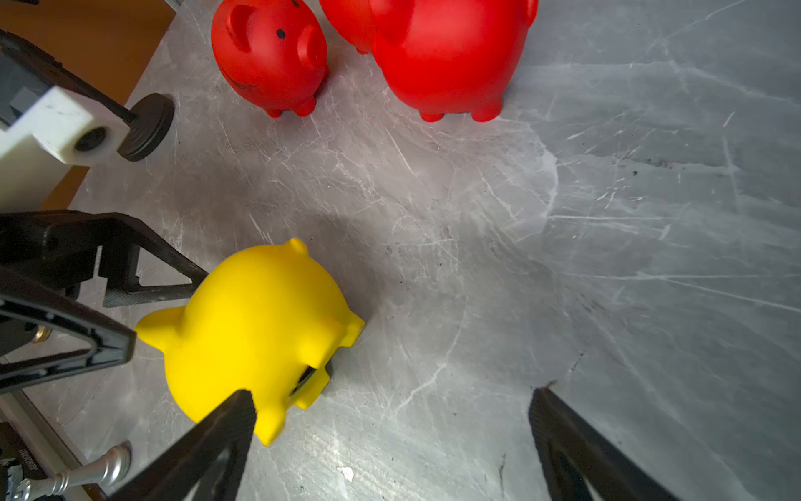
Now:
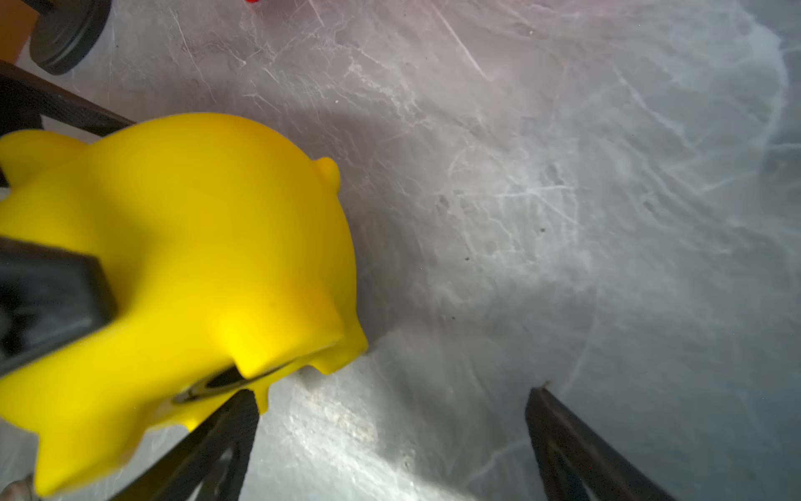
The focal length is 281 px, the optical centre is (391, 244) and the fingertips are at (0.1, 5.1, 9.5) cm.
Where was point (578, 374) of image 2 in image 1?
[455, 343]
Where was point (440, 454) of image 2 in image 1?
[384, 395]
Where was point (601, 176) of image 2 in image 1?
[470, 233]
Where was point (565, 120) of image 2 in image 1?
[454, 200]
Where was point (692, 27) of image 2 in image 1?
[517, 150]
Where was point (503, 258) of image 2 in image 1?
[420, 281]
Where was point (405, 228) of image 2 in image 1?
[367, 265]
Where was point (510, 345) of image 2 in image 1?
[421, 330]
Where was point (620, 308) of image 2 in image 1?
[477, 306]
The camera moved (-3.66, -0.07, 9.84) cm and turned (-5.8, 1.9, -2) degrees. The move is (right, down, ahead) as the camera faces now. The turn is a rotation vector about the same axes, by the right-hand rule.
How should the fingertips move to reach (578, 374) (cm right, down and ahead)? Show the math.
Same point in image 1: (455, 343)
Lens distortion: small
Without the rotation = (455, 343) rotated by (5.8, -1.9, 2) degrees = (441, 313)
Shift in x = 441 - 578 = -137 px
Pixels from centre = 441 - 391 = 50 px
Depth = (focal length · move right - pixels from centre · move ahead) / shift = (281 · (-3.66) - 50 · 9.84) / (-137) = (-1028.46 - 492) / (-137) = -1520.46 / (-137) = 11.1 cm
Right of the camera ≈ 7.4 cm
Down from the camera ≈ 4.8 cm
From the fingertips = (right, down, depth) - fingertips = (7.4, 4.8, 11.1) - (0.1, 5.1, 9.5) = (7.3, -0.3, 1.6) cm
Would the fingertips close on that exact spot? no
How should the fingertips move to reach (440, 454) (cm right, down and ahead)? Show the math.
Same point in image 1: (384, 395)
Lens distortion: small
Without the rotation = (384, 395) rotated by (5.8, -1.9, 2) degrees = (371, 360)
Shift in y = 360 - 454 = -94 px
Pixels from centre = 360 - 244 = 116 px
Depth = (focal length · move down - pixels from centre · move ahead) / shift = (281 · (-0.07) - 116 · 9.84) / (-94) = (-19.67 - 1141.44) / (-94) = -1161.11 / (-94) = 12.4 cm
Right of the camera ≈ 2.1 cm
Down from the camera ≈ 8.6 cm
From the fingertips = (right, down, depth) - fingertips = (2.1, 8.6, 12.4) - (0.1, 5.1, 9.5) = (2.0, 3.5, 2.9) cm
Would the fingertips close on that exact spot? no
